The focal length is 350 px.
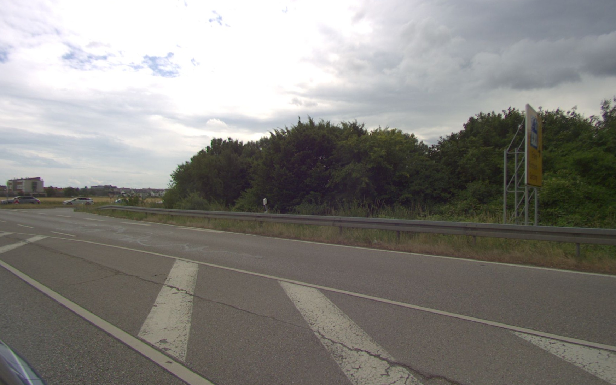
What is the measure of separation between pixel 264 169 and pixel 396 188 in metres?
8.44

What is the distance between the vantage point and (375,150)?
20.5m

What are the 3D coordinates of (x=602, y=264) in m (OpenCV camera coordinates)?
(5.52, 1.30, 6.76)

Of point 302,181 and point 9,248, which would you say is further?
point 302,181

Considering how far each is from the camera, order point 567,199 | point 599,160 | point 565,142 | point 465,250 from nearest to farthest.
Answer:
point 465,250 → point 567,199 → point 599,160 → point 565,142

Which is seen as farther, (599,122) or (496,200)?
(599,122)

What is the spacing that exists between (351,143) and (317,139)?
2.64 meters

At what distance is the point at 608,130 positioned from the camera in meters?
16.8

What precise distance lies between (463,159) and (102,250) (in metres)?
17.3

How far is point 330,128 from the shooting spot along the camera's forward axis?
24.8 meters

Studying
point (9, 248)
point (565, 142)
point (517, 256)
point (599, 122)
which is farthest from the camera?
point (599, 122)

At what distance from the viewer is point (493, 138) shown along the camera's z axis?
1946 centimetres

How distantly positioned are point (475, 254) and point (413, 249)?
55.6 inches

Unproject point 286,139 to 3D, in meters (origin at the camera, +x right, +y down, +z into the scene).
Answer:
(-1.45, -3.39, 23.20)

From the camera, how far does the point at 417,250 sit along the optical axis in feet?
28.8

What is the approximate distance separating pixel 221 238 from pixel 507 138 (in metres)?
15.6

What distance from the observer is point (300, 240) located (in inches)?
450

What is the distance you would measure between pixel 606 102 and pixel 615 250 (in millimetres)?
14643

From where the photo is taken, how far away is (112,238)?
12180 millimetres

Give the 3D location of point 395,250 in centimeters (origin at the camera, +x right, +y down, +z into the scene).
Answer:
(224, 144, 916)

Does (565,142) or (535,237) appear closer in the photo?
(535,237)

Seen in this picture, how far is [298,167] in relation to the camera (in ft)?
71.4

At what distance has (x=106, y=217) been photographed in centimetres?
2630
